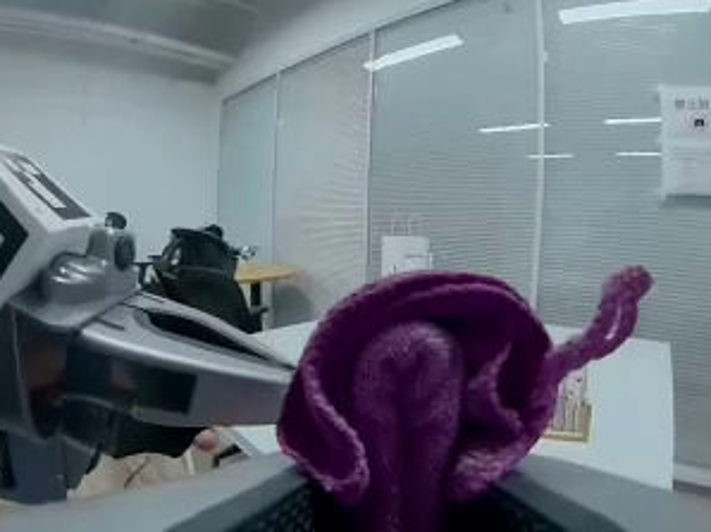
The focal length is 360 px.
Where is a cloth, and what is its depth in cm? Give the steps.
Location: (425, 382)
Edges: (318, 329), (515, 465)
Size in pixels = √((515 − 318)² + (465 − 329)²) = 239 px
Real size ≈ 5.8 cm
Distance from the camera = focal length × real size ÷ size in pixels = 360 × 5.8 ÷ 239 = 8.7 cm
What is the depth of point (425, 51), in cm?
198.1
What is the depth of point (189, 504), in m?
0.061
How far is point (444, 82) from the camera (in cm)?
192.5
